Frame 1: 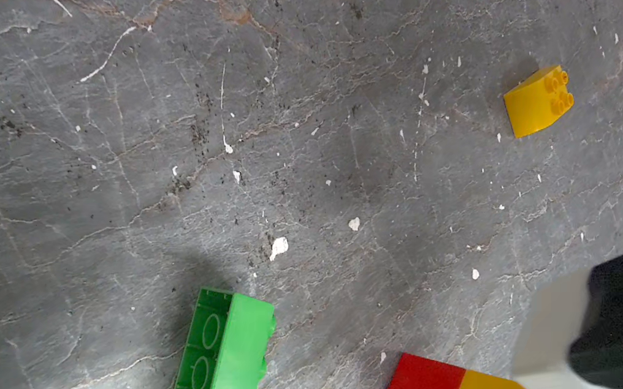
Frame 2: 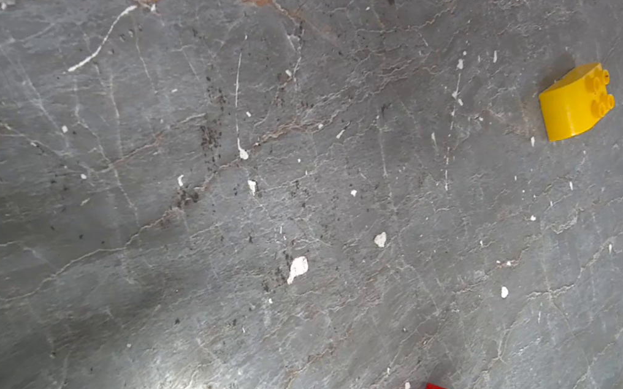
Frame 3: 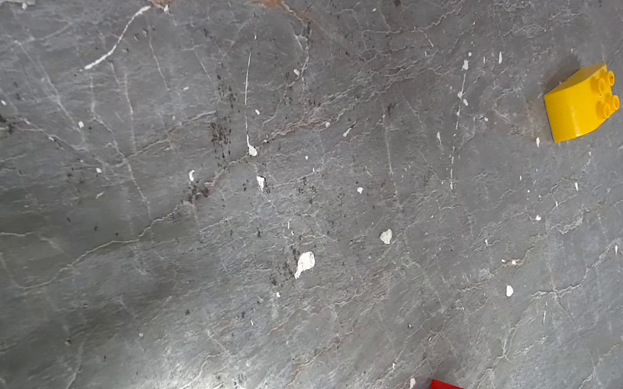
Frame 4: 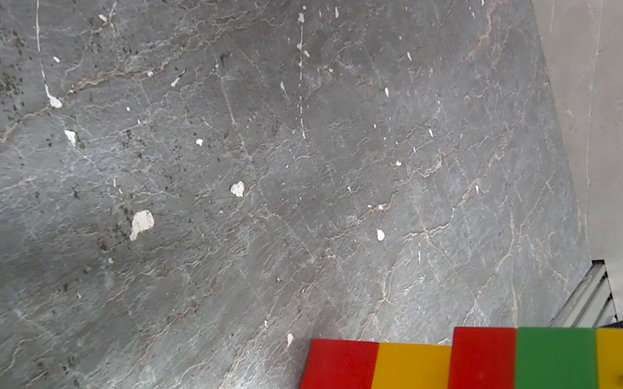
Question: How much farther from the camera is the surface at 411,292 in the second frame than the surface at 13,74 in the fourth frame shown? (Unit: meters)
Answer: 0.092 m

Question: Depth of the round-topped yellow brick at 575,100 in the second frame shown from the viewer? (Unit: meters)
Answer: roughly 0.307 m

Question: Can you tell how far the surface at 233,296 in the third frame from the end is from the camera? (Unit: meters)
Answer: roughly 0.151 m

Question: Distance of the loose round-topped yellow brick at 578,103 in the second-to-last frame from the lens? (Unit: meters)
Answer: roughly 0.310 m

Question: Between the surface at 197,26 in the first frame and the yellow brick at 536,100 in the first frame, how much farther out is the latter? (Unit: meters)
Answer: roughly 0.149 m

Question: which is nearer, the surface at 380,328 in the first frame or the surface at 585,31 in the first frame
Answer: the surface at 380,328 in the first frame

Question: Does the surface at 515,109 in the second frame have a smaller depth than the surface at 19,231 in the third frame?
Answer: no

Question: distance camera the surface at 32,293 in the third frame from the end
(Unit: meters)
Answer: roughly 0.107 m

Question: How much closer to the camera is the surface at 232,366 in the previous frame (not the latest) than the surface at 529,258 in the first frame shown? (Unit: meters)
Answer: 0.188 m

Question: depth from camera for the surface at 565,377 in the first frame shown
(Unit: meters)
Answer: roughly 0.105 m

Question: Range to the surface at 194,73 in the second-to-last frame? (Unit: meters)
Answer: roughly 0.151 m

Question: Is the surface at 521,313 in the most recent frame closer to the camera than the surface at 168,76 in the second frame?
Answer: no

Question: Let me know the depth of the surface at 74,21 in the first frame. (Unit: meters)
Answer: roughly 0.149 m

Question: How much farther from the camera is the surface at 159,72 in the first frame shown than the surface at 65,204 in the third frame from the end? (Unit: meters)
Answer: 0.052 m

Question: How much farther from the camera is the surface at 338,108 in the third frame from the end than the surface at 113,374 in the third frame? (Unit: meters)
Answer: 0.071 m

